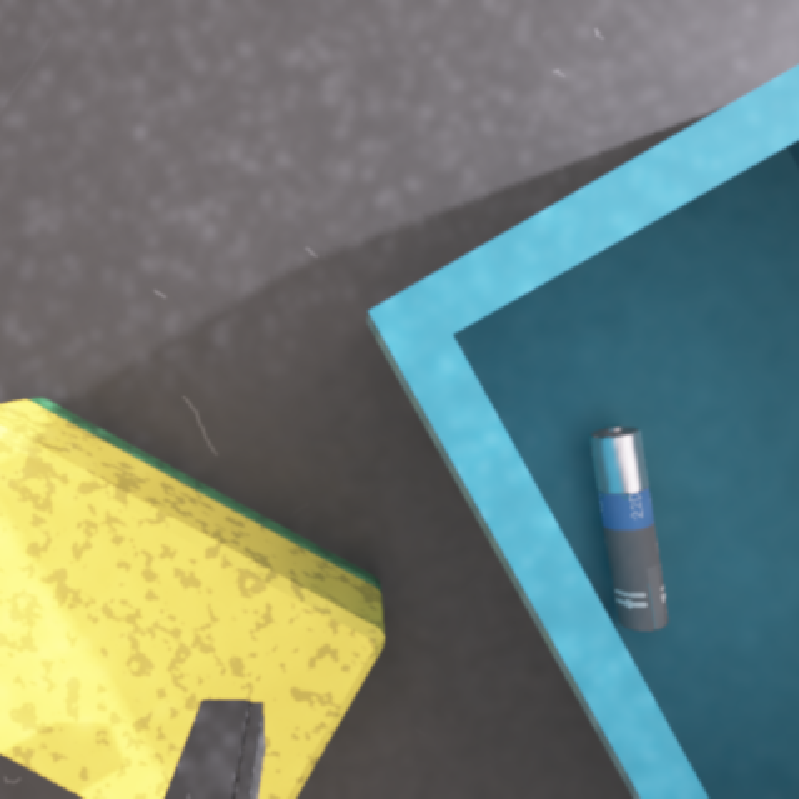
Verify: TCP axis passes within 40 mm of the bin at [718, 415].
No.
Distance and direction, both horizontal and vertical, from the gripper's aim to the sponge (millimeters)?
79 mm left; 7 mm up.
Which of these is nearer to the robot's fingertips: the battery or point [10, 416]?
The battery.
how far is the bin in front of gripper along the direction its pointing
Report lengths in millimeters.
51 mm.
